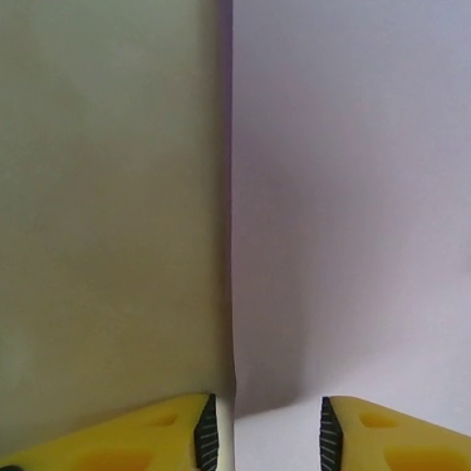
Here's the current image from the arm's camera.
Q1. In 3D, how far are the fingertips from the paper sheet at (430, 82)?
A1. roughly 68 mm

